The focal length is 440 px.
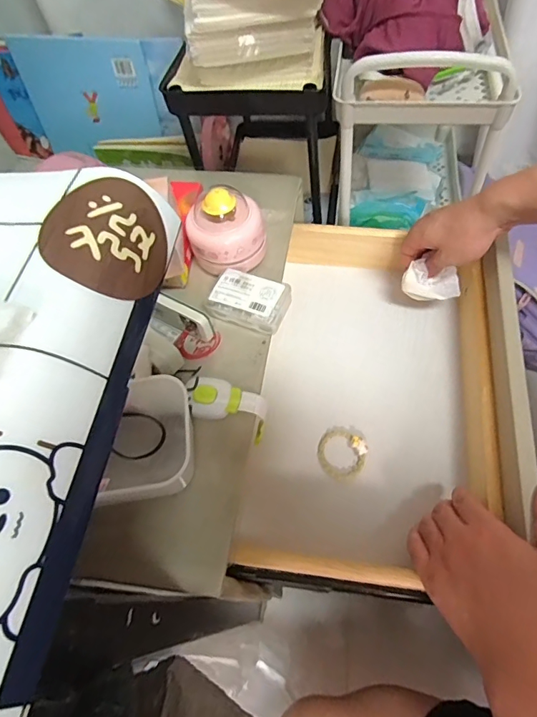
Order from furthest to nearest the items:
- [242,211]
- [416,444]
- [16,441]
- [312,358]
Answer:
1. [312,358]
2. [416,444]
3. [242,211]
4. [16,441]

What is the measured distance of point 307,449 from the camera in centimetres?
53.3

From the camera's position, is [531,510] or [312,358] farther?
[312,358]

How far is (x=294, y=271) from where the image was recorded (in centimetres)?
66.3

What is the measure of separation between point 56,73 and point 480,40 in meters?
0.648

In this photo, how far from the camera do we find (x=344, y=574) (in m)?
0.408

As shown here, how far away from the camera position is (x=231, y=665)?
1.383 ft

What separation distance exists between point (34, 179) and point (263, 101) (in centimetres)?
43.2

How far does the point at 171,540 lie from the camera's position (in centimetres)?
37.5

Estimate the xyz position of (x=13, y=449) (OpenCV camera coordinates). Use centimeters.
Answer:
(-6.7, 2.4, 12.6)

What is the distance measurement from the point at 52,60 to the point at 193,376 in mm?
625

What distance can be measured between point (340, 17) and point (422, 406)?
52.2 centimetres

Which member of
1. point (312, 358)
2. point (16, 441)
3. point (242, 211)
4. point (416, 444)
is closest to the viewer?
point (16, 441)

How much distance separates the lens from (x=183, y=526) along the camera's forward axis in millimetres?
382

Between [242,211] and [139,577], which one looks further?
[242,211]

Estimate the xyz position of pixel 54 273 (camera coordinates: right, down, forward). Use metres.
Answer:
(-0.068, -0.028, 0.149)

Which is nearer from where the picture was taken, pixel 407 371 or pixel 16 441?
pixel 16 441

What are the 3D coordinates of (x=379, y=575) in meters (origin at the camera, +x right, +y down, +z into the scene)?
(0.102, 0.195, 0.402)

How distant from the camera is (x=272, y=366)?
0.600m

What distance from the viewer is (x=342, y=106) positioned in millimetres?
507

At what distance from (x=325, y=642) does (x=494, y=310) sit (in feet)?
2.493

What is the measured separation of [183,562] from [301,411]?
9.26 inches

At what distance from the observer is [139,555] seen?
0.366 m
